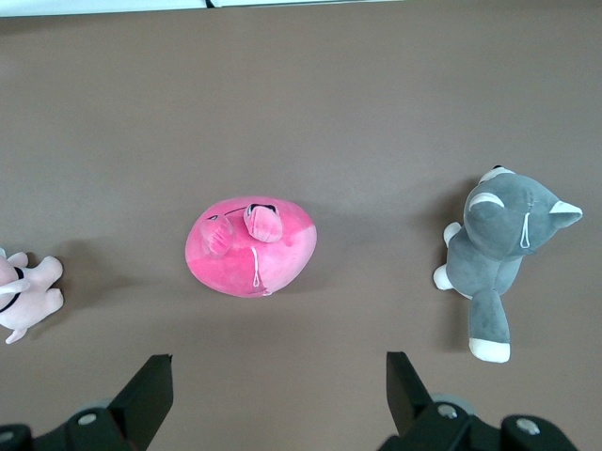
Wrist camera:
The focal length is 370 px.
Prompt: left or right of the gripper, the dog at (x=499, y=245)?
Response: Right.

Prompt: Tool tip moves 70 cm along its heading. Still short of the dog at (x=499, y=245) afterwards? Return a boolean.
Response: False

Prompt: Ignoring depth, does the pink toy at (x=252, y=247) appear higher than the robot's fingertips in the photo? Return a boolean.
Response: True.

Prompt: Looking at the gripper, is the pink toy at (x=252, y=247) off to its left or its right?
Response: Left.

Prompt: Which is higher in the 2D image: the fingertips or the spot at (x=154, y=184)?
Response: The spot at (x=154, y=184).

